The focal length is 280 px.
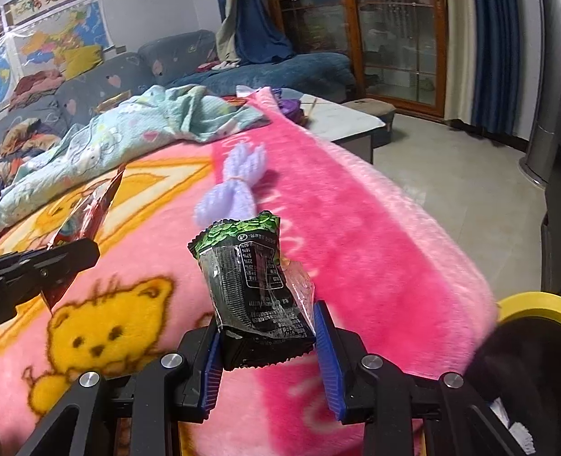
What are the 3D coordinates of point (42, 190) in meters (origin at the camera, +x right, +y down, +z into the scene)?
(-0.526, -0.091, 0.447)

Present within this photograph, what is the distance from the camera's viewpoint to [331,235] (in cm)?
25.6

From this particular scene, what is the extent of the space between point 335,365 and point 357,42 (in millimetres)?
2603

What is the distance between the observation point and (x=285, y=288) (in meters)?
0.115

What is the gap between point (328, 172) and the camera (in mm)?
341

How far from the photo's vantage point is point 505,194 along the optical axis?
111.5 centimetres

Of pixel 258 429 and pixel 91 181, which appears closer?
pixel 258 429

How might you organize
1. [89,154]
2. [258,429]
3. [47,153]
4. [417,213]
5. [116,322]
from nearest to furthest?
[258,429] → [116,322] → [417,213] → [89,154] → [47,153]

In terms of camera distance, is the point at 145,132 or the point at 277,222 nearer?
the point at 277,222

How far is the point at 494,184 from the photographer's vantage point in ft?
3.897

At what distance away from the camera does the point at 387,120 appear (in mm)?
1488

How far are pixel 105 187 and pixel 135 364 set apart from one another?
5.27 inches

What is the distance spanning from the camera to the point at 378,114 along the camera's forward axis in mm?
1431

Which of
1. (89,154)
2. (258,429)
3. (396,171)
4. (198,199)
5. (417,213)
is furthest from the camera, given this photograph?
(396,171)

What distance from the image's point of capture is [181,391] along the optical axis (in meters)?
0.066

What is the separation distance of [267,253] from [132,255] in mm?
221

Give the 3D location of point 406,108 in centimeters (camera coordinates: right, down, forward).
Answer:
(104.5, -99.8, 199.4)

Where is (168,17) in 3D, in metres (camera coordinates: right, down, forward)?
(-1.271, -2.474, 2.367)

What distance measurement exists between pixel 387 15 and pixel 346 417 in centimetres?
262.0

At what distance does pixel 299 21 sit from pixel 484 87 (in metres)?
1.828

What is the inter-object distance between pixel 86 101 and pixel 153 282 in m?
2.574

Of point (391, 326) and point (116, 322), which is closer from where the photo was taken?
point (391, 326)

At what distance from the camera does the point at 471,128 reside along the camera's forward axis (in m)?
1.644
